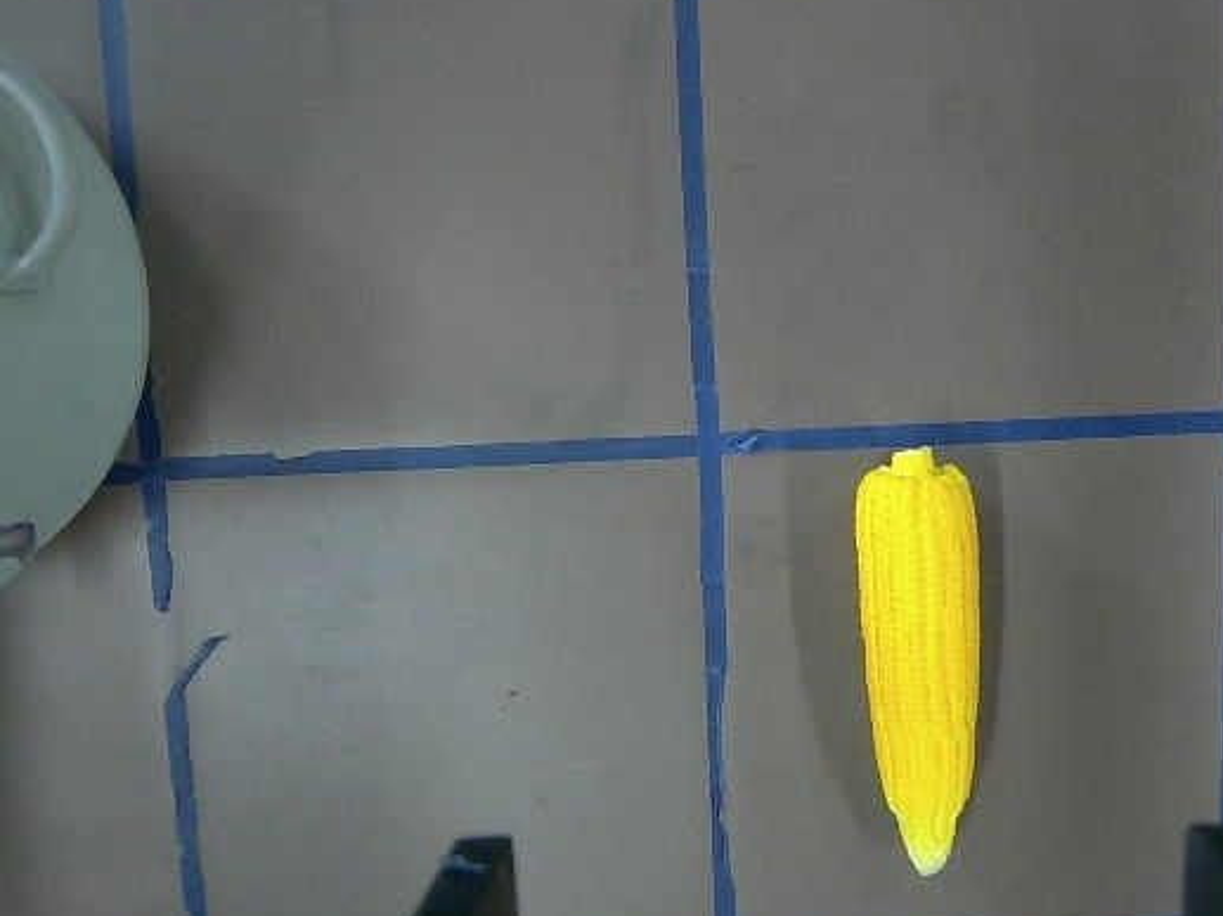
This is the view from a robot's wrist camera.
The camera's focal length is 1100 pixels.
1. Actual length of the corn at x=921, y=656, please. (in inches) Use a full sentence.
The object referred to as the corn at x=921, y=656 is roughly 7.4 inches long.
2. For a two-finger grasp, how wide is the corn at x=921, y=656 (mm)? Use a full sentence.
The span of the corn at x=921, y=656 from edge to edge is 50 millimetres.
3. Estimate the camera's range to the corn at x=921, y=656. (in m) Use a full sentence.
In camera coordinates, the corn at x=921, y=656 has a depth of 0.454 metres.
